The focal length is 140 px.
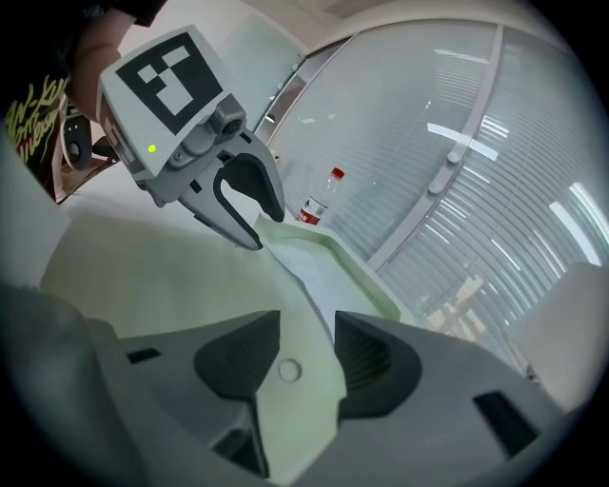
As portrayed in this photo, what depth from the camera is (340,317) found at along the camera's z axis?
0.290 feet

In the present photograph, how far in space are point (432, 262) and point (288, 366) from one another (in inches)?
13.60

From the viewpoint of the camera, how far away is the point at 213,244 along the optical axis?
0.677 ft

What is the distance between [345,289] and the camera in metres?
0.283

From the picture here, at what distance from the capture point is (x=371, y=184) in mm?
389

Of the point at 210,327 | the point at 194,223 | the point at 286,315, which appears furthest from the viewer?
the point at 194,223

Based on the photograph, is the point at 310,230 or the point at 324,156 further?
the point at 324,156

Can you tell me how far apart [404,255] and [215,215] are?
0.379 m

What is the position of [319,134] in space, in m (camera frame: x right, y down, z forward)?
(0.072, -0.509, 0.574)

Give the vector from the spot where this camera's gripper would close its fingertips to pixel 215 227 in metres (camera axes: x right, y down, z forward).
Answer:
(-0.072, -0.067, 0.010)

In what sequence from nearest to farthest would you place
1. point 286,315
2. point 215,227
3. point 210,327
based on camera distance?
point 210,327, point 215,227, point 286,315

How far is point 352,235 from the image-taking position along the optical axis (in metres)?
0.415

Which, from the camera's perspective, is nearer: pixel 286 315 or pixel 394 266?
pixel 286 315

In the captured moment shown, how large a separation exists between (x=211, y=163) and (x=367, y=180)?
0.427 m

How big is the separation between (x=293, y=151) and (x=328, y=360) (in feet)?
2.772

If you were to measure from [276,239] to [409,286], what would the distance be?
0.325 metres

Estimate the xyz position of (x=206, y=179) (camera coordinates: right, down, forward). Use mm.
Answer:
(-77, -51, 95)

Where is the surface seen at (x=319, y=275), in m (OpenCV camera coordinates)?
(0.030, 0.062, 0.277)

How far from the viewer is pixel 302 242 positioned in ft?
1.078

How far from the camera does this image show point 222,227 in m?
0.121

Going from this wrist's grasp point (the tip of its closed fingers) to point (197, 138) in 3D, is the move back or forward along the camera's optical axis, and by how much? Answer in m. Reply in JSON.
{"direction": "back", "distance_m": 0.036}

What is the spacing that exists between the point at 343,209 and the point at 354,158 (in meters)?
0.190

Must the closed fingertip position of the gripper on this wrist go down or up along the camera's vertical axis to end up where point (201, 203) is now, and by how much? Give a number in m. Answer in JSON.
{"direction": "up", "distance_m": 0.085}

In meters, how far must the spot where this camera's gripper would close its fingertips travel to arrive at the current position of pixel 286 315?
0.089

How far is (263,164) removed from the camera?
0.463 ft

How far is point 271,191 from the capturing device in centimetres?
16.1

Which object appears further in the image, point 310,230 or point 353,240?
point 353,240
